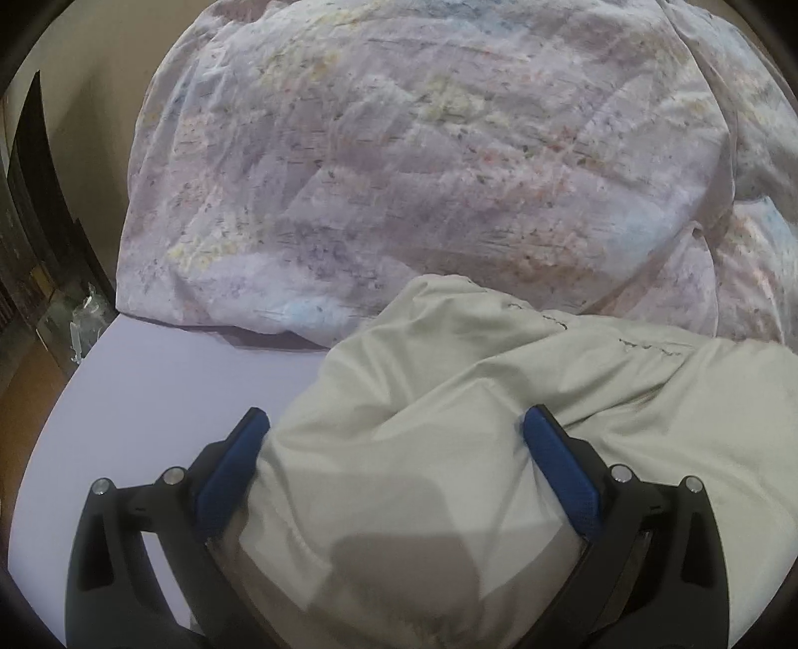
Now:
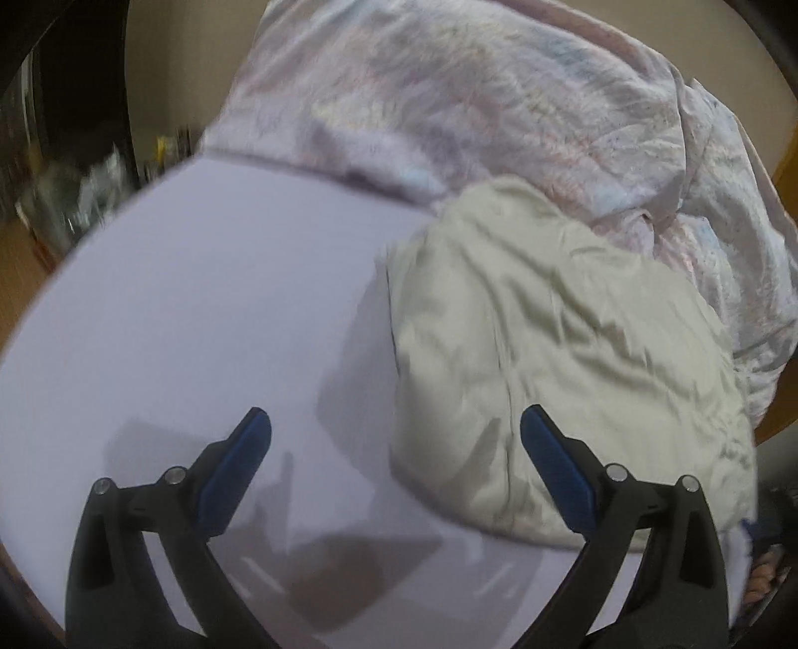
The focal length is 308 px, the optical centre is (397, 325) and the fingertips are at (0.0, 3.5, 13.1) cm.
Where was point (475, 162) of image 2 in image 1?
[380, 258]
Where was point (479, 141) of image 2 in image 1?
[369, 218]
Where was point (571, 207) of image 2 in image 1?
[571, 281]
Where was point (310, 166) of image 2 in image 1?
[192, 320]
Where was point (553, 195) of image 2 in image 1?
[532, 272]
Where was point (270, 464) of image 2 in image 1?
out of view
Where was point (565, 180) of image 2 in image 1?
[547, 232]
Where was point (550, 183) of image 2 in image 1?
[520, 249]
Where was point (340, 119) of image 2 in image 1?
[192, 254]
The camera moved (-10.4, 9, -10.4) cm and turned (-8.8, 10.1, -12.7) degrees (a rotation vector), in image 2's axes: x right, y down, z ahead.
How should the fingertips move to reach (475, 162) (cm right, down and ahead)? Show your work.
Same point in image 1: (380, 258)
Lens distortion: too large to triangulate
Depth ~ 26.1 cm
Right of the camera ~ 7.5 cm
Down from the camera ~ -15.7 cm
From the fingertips = (right, down, depth) - fingertips = (7.5, -15.7, 26.1) - (0.0, 3.5, 13.1) = (7.5, -19.2, 13.0) cm
Between the fingers? no
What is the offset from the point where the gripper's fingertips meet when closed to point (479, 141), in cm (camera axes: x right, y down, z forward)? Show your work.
Same point in image 1: (369, 218)
Lens distortion: too large to triangulate
Depth ~ 24.6 cm
Right of the camera ~ 7.7 cm
Down from the camera ~ -17.5 cm
From the fingertips = (right, down, depth) - fingertips = (7.7, -17.5, 24.6) - (0.0, 3.5, 13.1) = (7.7, -21.0, 11.5) cm
Between the fingers? no
